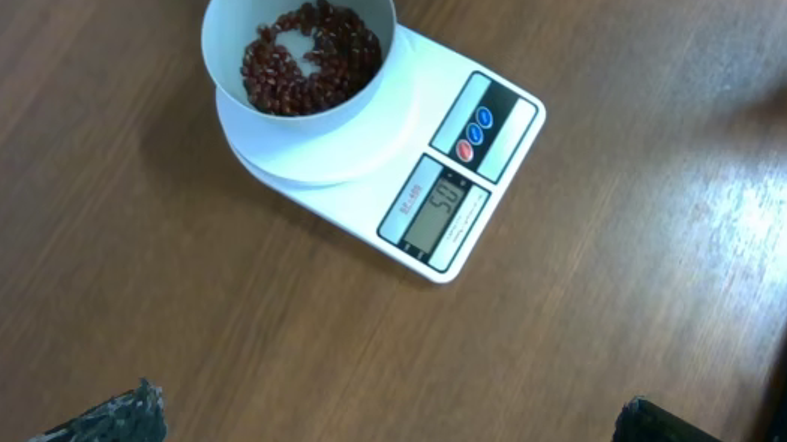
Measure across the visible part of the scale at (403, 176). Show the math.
Physical span ~ 15.3 cm
Edges: (319, 214), (422, 36)
Span in the image = sqrt((422 - 319)**2 + (214 - 36)**2) = 206 px
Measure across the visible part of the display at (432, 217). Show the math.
Physical span ~ 5.1 cm
Edges: (416, 246), (453, 184)
Span in the image = sqrt((453 - 416)**2 + (246 - 184)**2) = 72 px
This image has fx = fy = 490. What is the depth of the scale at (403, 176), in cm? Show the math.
Distance from the camera = focal length * physical span / span in the image = 490 * 15.3 / 206 = 36.4 cm
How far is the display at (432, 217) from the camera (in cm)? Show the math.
Distance from the camera = focal length * physical span / span in the image = 490 * 5.1 / 72 = 34.7 cm
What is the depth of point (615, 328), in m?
0.334
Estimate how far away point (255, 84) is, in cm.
32.8
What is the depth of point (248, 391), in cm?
33.9
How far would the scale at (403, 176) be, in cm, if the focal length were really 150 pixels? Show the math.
Distance from the camera = focal length * physical span / span in the image = 150 * 15.3 / 206 = 11.1 cm
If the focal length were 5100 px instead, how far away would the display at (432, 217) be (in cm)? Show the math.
Distance from the camera = focal length * physical span / span in the image = 5100 * 5.1 / 72 = 361.2 cm
